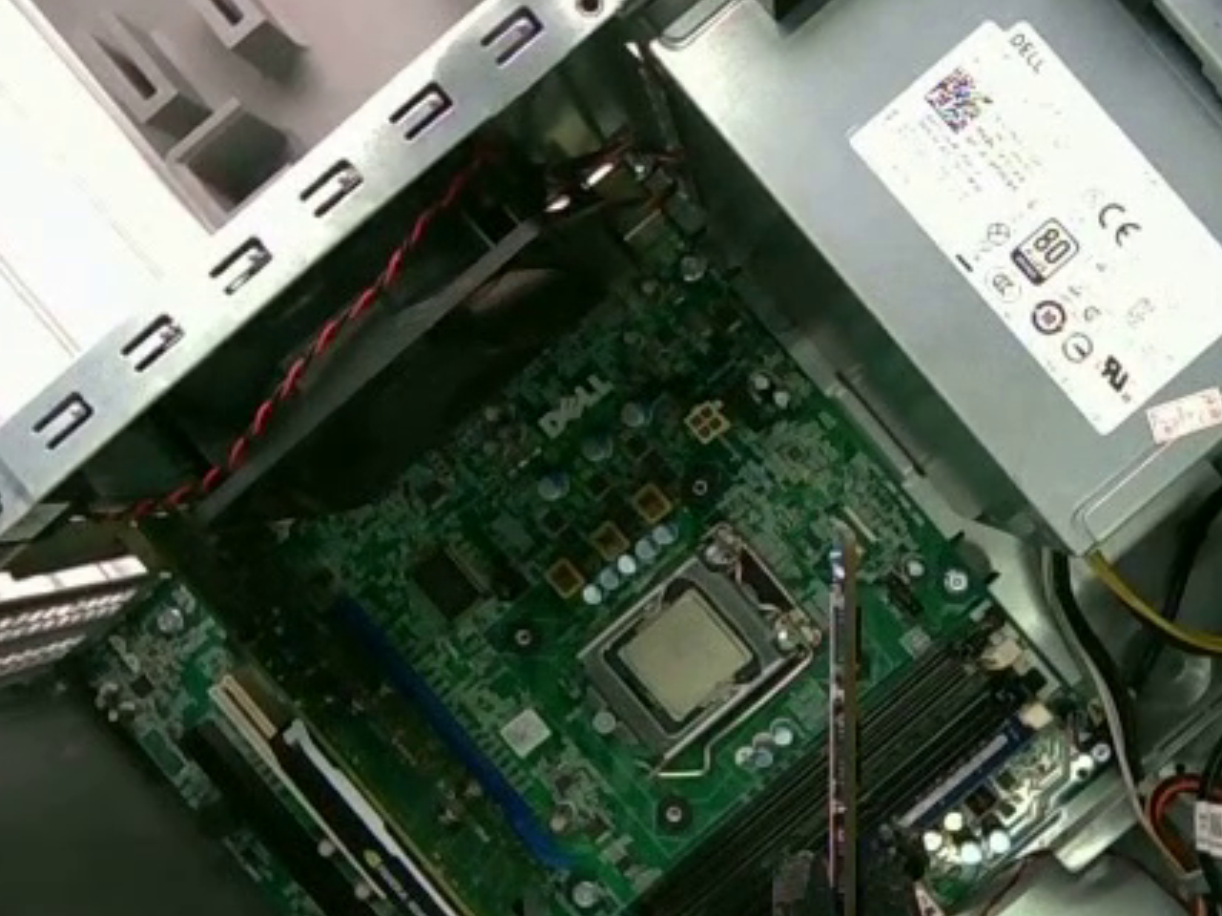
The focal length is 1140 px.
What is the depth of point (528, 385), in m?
0.367
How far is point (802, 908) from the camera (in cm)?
13.3
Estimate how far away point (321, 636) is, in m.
0.335
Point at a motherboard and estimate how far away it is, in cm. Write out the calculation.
Position in the image: (499, 711)
Endpoints: (270, 889), (836, 410)
Apparent size = sqrt((836 - 270)**2 + (889 - 410)**2) = 741 px
Actual size ~ 24.1 cm
Distance = focal length * actual size / apparent size = 1140 * 24.1 / 741 = 37.1 cm
